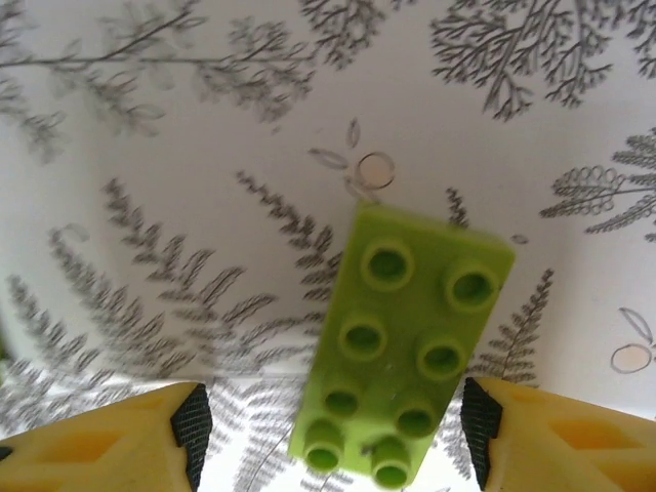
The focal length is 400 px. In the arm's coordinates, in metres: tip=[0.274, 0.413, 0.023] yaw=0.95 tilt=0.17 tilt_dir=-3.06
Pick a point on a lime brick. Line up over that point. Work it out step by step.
Lime brick: at (410, 349)
Where the gripper would land: (336, 398)
Gap right in the image ≈ 0.016 m
Gap up in the image ≈ 0.016 m
Image right, in the arm's axes = (cos(yaw), sin(yaw)) = (cos(0.95), sin(0.95)) = (0.582, 0.813)
Image up, in the arm's axes = (-sin(yaw), cos(yaw)) = (-0.813, 0.582)
Move = gap right × image right + gap up × image up = 0.016 × (0.582, 0.813) + 0.016 × (-0.813, 0.582) = (-0.004, 0.022) m
New position = tip + move = (0.274, 0.413) + (-0.004, 0.022) = (0.270, 0.435) m
Distance to move = √((-0.004)² + 0.022²) = 0.022 m
Lined up before moving (within 0.02 m)? 0.022 ≥ 0.02, so no
